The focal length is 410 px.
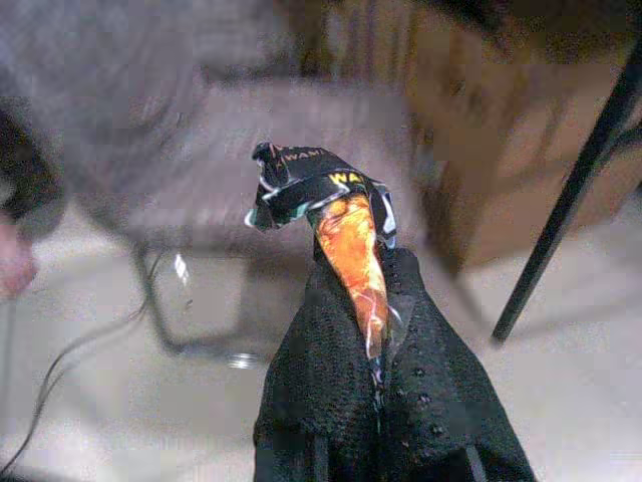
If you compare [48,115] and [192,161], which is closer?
[48,115]

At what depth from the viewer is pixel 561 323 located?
0.861 m

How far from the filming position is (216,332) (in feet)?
2.922

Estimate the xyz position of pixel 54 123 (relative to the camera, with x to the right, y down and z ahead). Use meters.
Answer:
(-0.291, -0.129, 0.436)

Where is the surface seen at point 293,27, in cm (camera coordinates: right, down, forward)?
(-6.7, -45.8, 86.5)

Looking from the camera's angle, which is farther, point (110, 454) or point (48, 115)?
point (110, 454)

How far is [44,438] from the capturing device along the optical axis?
0.755 m

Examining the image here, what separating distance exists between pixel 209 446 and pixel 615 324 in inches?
33.50

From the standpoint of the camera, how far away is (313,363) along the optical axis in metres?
0.063

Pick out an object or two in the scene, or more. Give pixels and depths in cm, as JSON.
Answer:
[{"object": "orange-and-black crinkled wrapper", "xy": [331, 216], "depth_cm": 7.6}]

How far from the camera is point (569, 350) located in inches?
32.66

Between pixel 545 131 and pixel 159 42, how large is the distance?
626 millimetres

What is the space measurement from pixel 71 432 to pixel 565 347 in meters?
0.979

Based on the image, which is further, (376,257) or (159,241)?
(159,241)

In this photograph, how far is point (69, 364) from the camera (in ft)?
2.772

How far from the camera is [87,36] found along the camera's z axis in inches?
19.36

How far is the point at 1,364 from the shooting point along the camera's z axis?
0.848 meters

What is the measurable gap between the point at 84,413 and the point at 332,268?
2.967 ft
